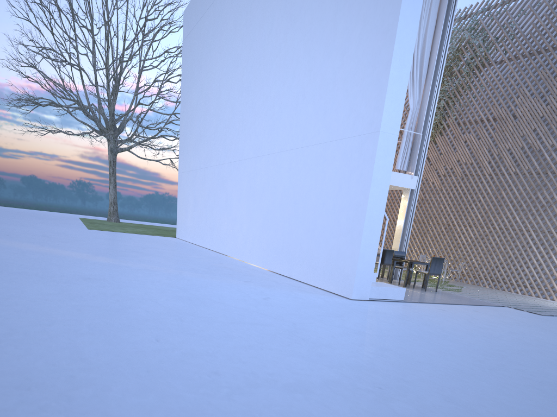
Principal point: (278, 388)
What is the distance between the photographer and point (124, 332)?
221 cm

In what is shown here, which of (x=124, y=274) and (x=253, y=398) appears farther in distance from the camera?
(x=124, y=274)

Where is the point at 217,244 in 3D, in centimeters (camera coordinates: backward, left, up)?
(-772, 105, 248)

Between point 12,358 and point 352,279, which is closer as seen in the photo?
point 12,358

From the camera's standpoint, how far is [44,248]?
5.26m

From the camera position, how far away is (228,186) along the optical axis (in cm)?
706

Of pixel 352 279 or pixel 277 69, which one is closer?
pixel 352 279

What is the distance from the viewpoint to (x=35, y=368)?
1613mm

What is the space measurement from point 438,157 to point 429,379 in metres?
7.28

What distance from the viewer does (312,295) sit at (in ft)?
13.6

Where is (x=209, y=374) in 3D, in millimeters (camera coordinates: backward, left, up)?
(-1764, 271, 52)

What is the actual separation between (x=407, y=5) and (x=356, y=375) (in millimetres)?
3246

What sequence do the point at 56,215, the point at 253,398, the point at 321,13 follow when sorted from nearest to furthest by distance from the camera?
1. the point at 253,398
2. the point at 321,13
3. the point at 56,215

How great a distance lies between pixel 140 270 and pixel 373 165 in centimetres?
237

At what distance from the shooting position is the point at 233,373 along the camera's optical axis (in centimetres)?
181

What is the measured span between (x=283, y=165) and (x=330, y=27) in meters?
1.38

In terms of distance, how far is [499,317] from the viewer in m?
4.15

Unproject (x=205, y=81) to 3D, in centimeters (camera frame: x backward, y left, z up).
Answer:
(-789, 128, 541)

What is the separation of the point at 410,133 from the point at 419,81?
0.60 meters

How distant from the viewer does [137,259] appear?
5.34 metres

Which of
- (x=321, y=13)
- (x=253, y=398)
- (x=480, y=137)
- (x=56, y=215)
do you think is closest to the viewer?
(x=253, y=398)

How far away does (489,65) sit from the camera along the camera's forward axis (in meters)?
6.97

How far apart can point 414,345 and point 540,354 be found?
2.83 feet
